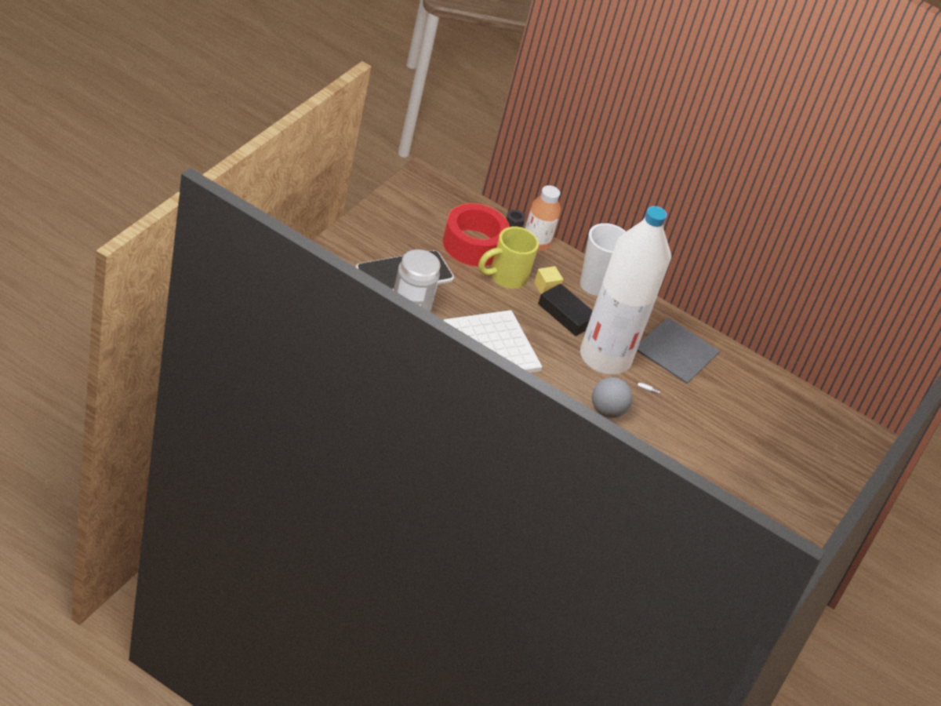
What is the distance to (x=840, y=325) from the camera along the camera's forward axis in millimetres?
3334

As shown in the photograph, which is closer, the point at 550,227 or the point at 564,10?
the point at 550,227

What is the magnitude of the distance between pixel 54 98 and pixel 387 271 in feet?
5.782

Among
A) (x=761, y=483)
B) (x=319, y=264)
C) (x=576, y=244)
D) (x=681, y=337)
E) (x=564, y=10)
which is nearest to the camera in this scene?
(x=319, y=264)

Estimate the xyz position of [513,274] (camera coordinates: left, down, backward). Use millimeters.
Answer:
(-71, -131, -2977)

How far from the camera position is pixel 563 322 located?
295.5cm

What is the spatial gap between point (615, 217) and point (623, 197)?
5.4 centimetres

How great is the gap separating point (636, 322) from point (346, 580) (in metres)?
0.609

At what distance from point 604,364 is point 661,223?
0.285 meters

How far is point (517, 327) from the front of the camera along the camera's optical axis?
2.915 m

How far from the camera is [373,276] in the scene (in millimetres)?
2942

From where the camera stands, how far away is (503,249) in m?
2.954

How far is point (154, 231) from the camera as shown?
277.9 centimetres

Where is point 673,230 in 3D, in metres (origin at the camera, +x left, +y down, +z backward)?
(-0.391, -0.236, -3.429)

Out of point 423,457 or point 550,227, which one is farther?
point 550,227

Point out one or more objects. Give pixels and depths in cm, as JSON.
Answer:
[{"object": "tile", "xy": [677, 350], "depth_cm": 296.7}, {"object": "ball", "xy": [612, 397], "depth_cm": 278.6}]

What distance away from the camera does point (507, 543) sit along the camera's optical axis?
2.530 m

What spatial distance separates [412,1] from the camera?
16.398ft
